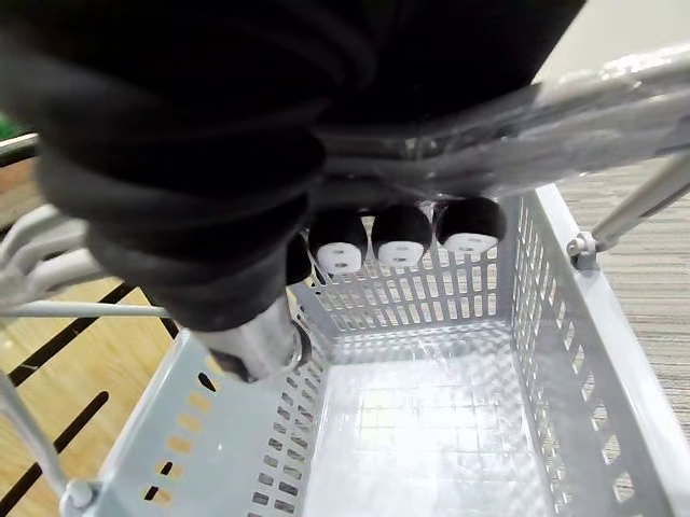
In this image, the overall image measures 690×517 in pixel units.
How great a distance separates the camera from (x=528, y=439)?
0.29 meters

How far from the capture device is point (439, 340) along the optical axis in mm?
380

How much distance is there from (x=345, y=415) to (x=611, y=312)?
0.29 m

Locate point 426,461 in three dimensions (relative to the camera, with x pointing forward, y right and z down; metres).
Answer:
(0.310, 0.086, 0.182)

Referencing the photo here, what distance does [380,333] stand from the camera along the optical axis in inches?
15.73

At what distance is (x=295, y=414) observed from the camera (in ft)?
1.06

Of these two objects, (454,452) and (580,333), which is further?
(454,452)

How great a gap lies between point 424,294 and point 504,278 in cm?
8.3

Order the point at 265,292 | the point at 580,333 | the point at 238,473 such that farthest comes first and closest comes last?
the point at 238,473, the point at 580,333, the point at 265,292

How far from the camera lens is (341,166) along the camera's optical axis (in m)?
0.08

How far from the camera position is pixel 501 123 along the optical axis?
6.9 centimetres

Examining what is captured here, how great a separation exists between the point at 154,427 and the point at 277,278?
7.57 inches

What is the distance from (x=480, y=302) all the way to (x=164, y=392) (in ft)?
0.98

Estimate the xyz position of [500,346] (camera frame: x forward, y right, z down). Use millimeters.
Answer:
(349, 177, 81)

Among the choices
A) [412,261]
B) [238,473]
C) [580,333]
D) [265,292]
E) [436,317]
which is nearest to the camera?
[265,292]

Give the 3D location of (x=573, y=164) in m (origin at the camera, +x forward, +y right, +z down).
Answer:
(0.076, 0.056, -0.025)

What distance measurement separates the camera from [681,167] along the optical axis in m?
0.10

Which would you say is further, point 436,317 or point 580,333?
point 436,317

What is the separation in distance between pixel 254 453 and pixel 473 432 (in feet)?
0.67

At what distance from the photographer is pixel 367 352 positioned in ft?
1.29

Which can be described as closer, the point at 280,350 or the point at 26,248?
the point at 280,350

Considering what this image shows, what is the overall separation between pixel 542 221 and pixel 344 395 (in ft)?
0.91

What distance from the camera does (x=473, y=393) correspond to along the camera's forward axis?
0.34 m
